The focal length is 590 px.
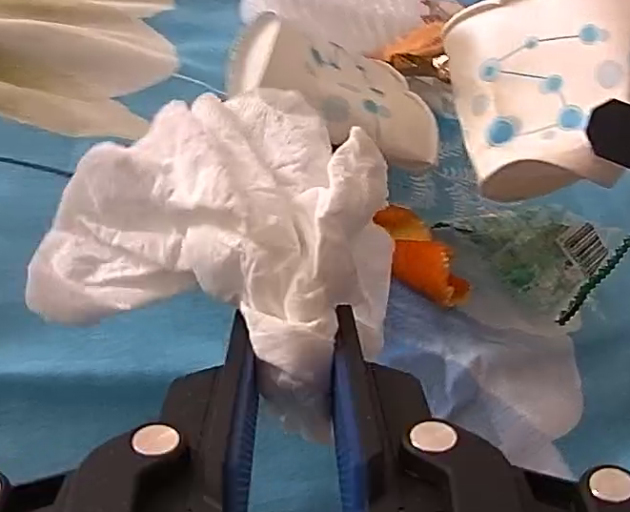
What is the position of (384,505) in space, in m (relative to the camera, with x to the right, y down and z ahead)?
(0.009, 0.034, 0.073)

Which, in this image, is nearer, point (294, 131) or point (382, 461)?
point (382, 461)

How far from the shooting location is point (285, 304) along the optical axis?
0.386 feet

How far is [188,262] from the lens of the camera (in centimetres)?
12.0

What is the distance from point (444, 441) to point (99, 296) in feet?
0.254

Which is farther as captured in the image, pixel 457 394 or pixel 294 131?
pixel 457 394

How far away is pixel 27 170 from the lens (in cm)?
17.7

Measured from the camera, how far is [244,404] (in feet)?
0.303

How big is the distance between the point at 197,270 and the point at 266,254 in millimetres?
15

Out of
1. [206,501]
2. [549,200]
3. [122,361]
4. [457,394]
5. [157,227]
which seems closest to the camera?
[206,501]

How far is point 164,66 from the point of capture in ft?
0.803

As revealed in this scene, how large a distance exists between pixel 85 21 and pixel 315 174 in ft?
0.584

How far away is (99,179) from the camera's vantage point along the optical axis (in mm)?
123

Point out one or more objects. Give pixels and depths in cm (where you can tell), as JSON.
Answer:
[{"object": "crumpled white tissue", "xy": [227, 217], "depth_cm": 12.1}, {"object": "white foam sleeve", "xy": [330, 3]}, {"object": "dotted paper cup", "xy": [557, 82], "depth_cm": 18.1}, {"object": "clear printed wrapper", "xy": [544, 258]}]

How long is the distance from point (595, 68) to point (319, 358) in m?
0.138

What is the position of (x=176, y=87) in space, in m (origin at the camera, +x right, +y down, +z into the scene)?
(-0.059, -0.071, 0.238)

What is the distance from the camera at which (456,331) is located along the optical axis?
0.679 ft

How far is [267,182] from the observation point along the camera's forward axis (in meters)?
0.126
